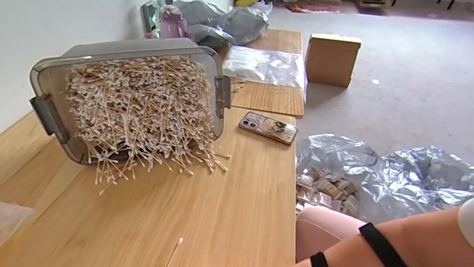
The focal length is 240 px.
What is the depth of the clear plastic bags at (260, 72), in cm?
101.3
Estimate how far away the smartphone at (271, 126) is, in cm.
71.4
